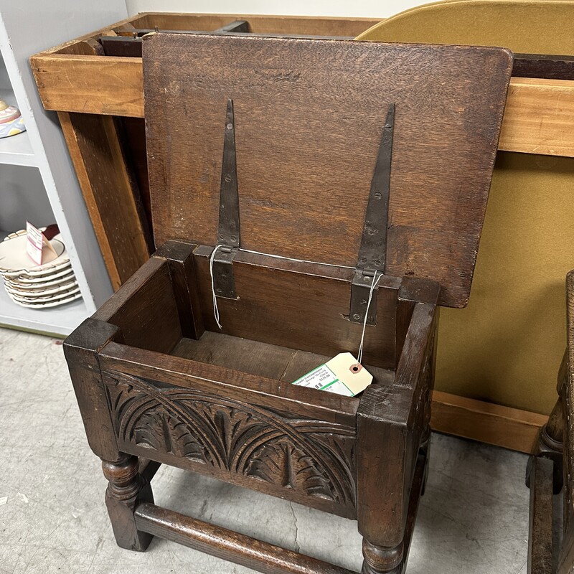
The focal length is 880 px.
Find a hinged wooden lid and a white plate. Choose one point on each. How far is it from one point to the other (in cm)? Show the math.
Hinged wooden lid: pixel (327, 146), depth: about 109.1 cm
White plate: pixel (46, 304), depth: about 164.8 cm
Gap in the image plane: about 54.0 cm
Depth gap = 164.8 - 109.1 = 55.7 cm
Distance = sqrt(gap in the image plane^2 + depth gap^2) = sqrt(54.0^2 + 55.7^2) = 77.6 cm
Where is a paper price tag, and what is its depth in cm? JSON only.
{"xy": [338, 377], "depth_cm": 115.9}
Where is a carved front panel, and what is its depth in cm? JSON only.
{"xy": [237, 439], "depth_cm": 102.8}
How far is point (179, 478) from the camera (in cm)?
138.8
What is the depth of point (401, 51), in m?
1.031
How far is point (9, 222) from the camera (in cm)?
196.2
